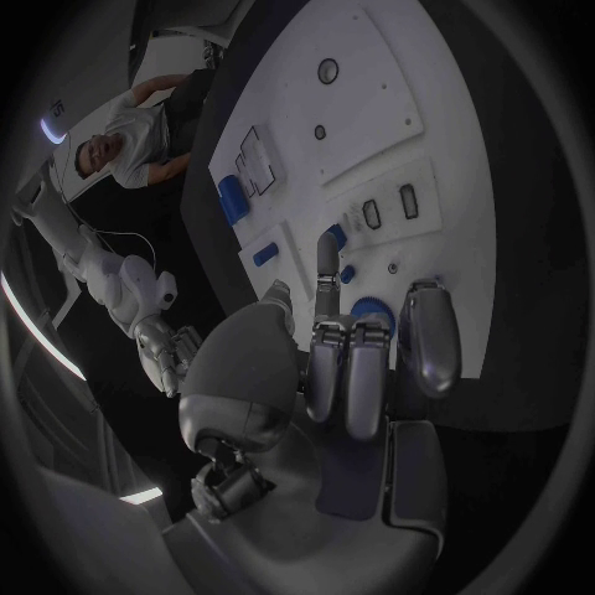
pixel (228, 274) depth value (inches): 15.4
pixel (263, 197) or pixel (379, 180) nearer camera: pixel (379, 180)
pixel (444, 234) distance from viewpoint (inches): 4.5
